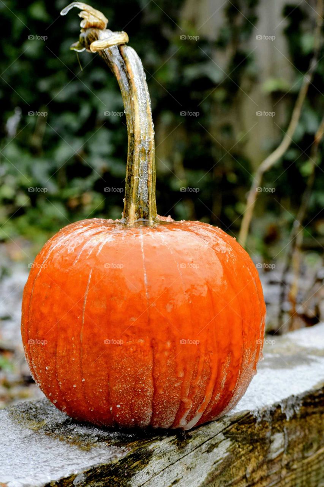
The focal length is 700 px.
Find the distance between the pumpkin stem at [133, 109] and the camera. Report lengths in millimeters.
550mm
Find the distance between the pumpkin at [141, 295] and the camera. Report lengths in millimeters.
499mm
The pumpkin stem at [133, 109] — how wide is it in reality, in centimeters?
2.1cm
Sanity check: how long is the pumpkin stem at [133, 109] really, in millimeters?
170mm
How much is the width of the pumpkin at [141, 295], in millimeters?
175mm
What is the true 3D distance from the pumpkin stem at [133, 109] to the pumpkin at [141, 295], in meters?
0.152m
